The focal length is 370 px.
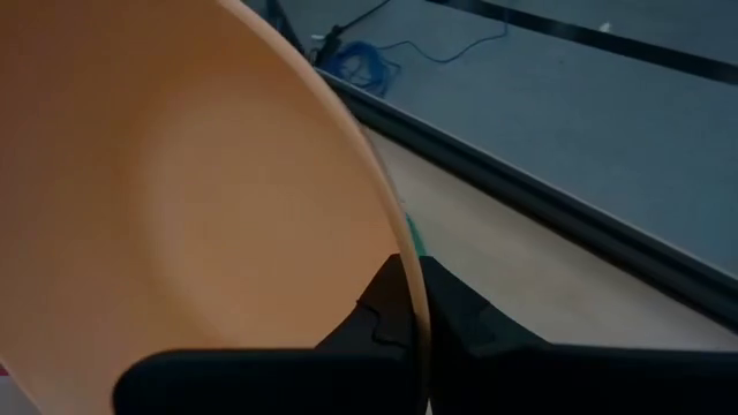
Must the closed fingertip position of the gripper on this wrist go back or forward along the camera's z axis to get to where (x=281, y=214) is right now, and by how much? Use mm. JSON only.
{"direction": "forward", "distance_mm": 25}

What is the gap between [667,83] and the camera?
103.8cm

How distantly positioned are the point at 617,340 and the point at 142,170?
0.262m

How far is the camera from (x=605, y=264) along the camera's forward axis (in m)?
0.236

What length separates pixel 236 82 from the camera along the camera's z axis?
0.382 ft

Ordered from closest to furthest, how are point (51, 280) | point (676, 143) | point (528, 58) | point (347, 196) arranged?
point (347, 196) < point (51, 280) < point (676, 143) < point (528, 58)

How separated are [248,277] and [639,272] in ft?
0.740

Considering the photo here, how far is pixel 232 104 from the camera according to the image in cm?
12.3

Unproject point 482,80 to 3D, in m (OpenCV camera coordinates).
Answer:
(0.358, -0.413, 1.191)

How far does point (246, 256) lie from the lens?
0.147 m

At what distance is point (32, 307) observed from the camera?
0.441ft

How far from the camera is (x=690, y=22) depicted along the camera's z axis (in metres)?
1.134

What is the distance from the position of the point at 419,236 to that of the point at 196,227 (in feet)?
0.537

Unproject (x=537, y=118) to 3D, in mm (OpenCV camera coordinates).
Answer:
(484, -264, 1077)

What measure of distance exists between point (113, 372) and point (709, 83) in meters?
1.397

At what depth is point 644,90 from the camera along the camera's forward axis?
3.430 feet

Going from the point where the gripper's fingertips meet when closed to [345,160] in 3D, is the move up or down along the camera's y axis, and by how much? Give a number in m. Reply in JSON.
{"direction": "up", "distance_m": 0.033}

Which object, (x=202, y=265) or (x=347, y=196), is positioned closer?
(x=347, y=196)

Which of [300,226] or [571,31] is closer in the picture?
[300,226]

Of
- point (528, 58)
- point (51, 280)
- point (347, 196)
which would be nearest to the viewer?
point (347, 196)

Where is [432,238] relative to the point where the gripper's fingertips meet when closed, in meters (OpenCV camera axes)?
(0.035, 0.002, 0.164)

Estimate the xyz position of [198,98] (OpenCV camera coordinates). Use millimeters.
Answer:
(-59, -38, 127)

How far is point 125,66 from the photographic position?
0.122 m

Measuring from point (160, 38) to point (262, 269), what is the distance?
0.085 metres

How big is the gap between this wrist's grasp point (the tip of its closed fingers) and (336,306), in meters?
0.033

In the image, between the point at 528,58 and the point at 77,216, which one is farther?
the point at 528,58

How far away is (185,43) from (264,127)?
33mm
